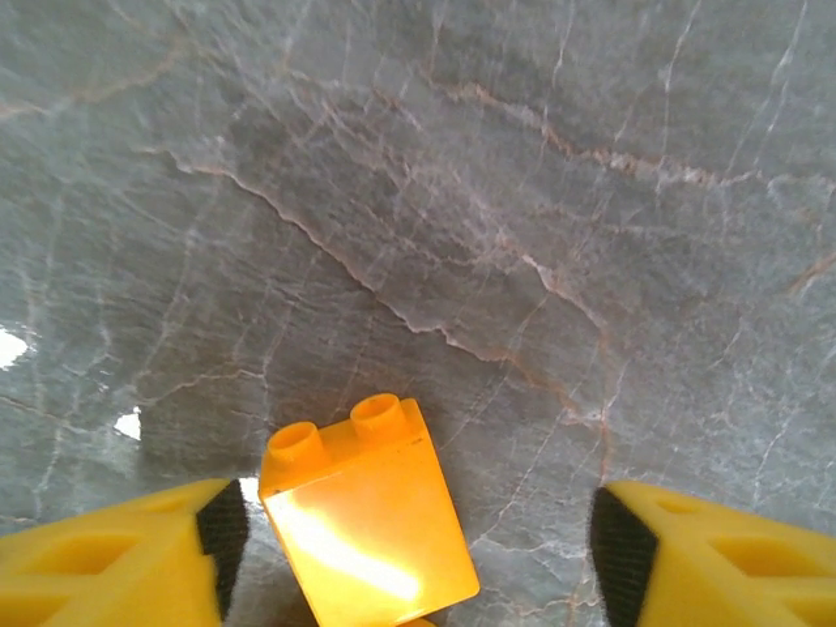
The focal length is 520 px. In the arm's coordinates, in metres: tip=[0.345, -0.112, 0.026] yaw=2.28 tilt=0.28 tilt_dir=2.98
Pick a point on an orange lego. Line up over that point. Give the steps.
Orange lego: pixel (353, 490)
Going straight down, the gripper lands at: (418, 504)
Gap right in the picture ≈ -0.011 m
Gap up in the picture ≈ 0.006 m
Picture right, in the arm's axes = (cos(yaw), sin(yaw)) = (cos(2.28), sin(2.28)) = (-0.651, 0.759)
Picture up, in the arm's axes = (-sin(yaw), cos(yaw)) = (-0.759, -0.651)
Move = gap right * picture right + gap up * picture up = -0.011 * (-0.651, 0.759) + 0.006 * (-0.759, -0.651) = (0.003, -0.012) m
Target = tip + move = (0.345, -0.112) + (0.003, -0.012) = (0.348, -0.124) m
Distance to move = sqrt(0.003^2 + (-0.012)^2) = 0.012 m
Lined up to begin with (within 0.02 m)? 0.012 < 0.02, so yes
